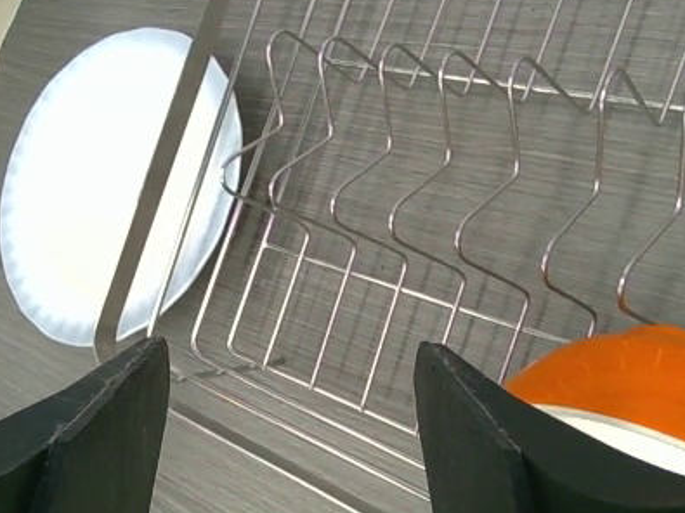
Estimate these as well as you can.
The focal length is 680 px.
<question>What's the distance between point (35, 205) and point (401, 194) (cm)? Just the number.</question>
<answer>26.1</answer>
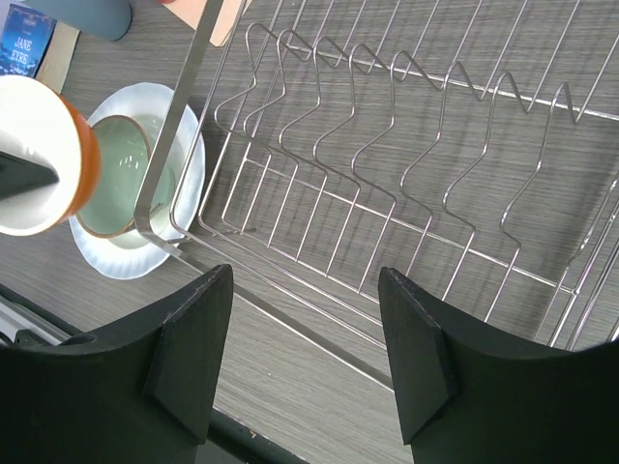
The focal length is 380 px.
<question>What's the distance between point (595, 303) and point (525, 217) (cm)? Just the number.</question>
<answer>7.0</answer>
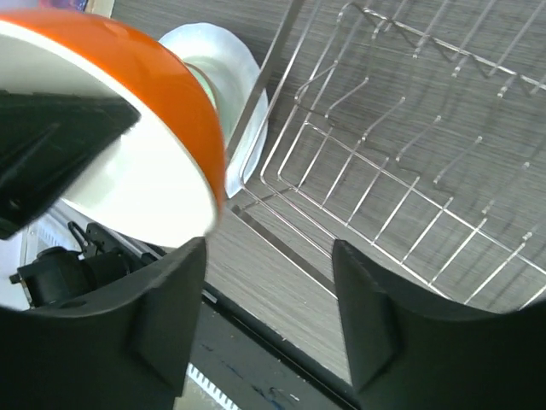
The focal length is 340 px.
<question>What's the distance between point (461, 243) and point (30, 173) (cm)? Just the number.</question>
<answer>31.7</answer>
